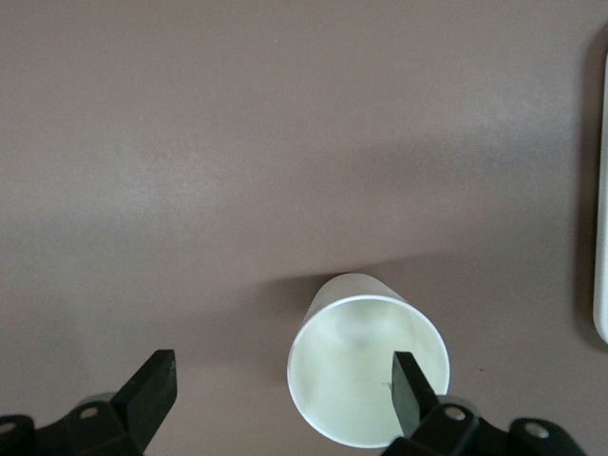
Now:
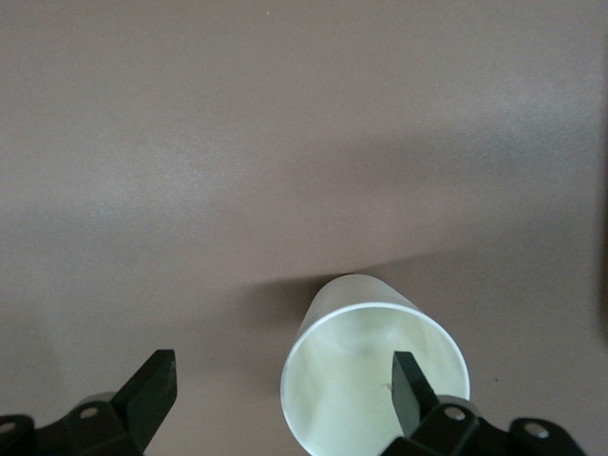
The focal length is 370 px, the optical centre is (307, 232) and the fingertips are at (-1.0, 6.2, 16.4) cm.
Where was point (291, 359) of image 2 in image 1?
[294, 350]
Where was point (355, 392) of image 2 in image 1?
[353, 379]
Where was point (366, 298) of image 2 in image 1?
[360, 292]
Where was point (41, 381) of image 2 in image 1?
[68, 371]
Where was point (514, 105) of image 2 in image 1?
[494, 122]
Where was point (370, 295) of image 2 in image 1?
[365, 290]
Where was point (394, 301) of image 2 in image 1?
[388, 295]
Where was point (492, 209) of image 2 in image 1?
[476, 215]
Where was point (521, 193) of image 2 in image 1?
[501, 200]
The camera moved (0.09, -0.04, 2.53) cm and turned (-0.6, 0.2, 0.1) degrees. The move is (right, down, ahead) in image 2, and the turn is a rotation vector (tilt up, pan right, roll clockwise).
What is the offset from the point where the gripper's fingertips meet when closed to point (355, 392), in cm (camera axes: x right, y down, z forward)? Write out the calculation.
In image 1: (353, 379)
Lens distortion: small
Corrected for the turn = (353, 379) rotated by (0.6, -0.2, -0.1) degrees = (352, 374)
Shift in y = 374 - 392 = -18 px
Pixels from centre = 374 - 232 = 142 px
Depth = (focal length · move down - pixels from centre · move ahead) / shift = (370 · (-0.04) - 142 · 2.53) / (-18) = (-14.8 - 359.26) / (-18) = -374.06 / (-18) = 20.8 cm
Right of the camera = (x - centre x) · depth / focal length = (355 - 307) · 20.8 / 370 = 2.7 cm
Down from the camera = (y - centre y) · depth / focal length = (392 - 232) · 20.8 / 370 = 9.0 cm
From the fingertips = (right, down, depth) - fingertips = (2.7, 9.0, 20.8) - (-1.0, 6.2, 16.4) = (3.7, 2.8, 4.4) cm
If I closed now, would that point be between the fingertips? no
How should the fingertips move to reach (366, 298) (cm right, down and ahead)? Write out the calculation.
In image 1: (360, 292)
Lens distortion: small
Corrected for the turn = (360, 292) rotated by (0.6, -0.2, -0.1) degrees = (359, 288)
Shift in y = 288 - 298 = -10 px
Pixels from centre = 288 - 232 = 56 px
Depth = (focal length · move down - pixels from centre · move ahead) / shift = (370 · (-0.04) - 56 · 2.53) / (-10) = (-14.8 - 141.68) / (-10) = -156.48 / (-10) = 15.6 cm
Right of the camera = (x - centre x) · depth / focal length = (366 - 307) · 15.6 / 370 = 2.5 cm
Down from the camera = (y - centre y) · depth / focal length = (298 - 232) · 15.6 / 370 = 2.8 cm
From the fingertips = (right, down, depth) - fingertips = (2.5, 2.8, 15.6) - (-1.0, 6.2, 16.4) = (3.5, -3.4, -0.8) cm
If I closed now, would that point be between the fingertips? no
